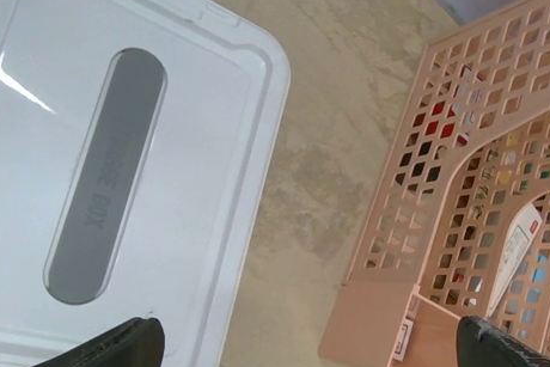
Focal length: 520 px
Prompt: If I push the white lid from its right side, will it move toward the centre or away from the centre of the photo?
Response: away from the centre

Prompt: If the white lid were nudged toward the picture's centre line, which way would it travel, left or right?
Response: right

